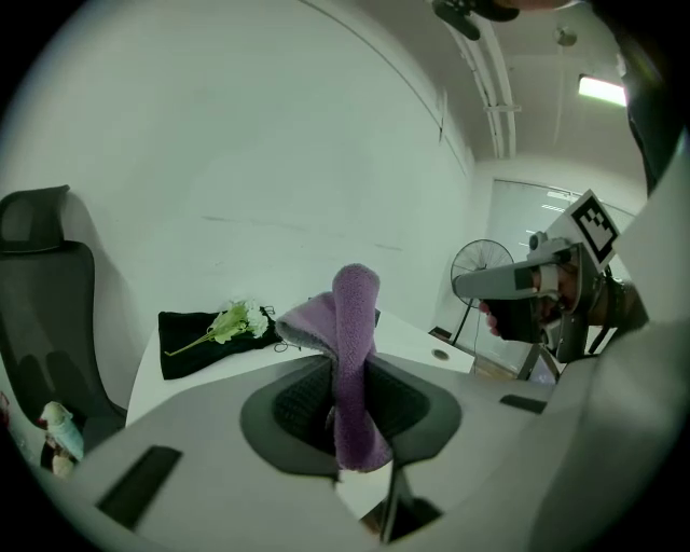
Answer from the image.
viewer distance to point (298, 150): 0.463 m.
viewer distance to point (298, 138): 0.446 m.
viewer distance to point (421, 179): 0.941 m.
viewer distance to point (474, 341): 1.796 m.
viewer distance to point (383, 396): 0.076 m.
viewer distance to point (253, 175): 0.410 m.
